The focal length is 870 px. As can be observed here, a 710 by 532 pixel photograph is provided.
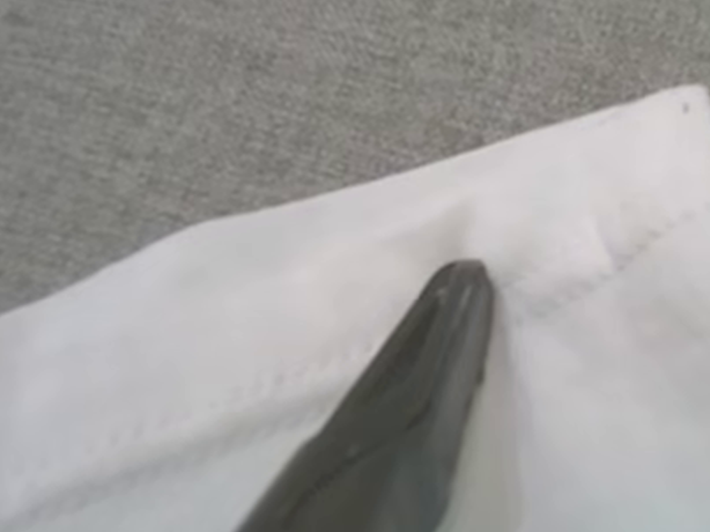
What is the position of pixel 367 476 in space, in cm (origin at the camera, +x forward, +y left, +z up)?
(8.0, -0.1, -1.8)

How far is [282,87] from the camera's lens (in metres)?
0.122

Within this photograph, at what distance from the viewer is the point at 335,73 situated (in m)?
0.120

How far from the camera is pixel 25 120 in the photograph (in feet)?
0.432

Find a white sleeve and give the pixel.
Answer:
(221,425)

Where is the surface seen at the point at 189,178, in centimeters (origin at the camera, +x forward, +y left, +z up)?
(12.1, 2.0, 1.1)

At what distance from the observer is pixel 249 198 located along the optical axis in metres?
0.117

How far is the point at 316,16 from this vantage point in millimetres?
124

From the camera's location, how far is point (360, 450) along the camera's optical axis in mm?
83

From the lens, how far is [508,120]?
10.9 centimetres

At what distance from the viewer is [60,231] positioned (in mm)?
126
